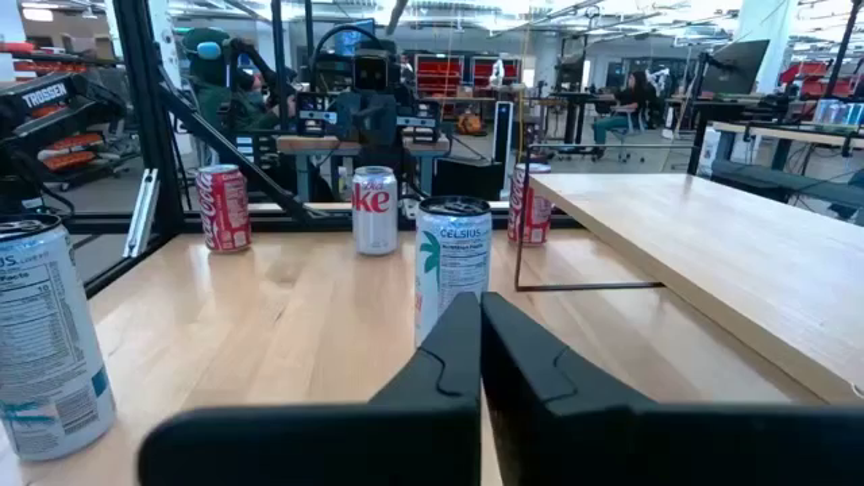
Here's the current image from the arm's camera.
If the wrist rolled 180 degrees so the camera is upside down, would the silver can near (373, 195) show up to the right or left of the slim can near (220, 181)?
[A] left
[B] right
[A]
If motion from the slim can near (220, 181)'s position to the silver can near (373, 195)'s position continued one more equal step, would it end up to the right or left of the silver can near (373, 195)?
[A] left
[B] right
[B]
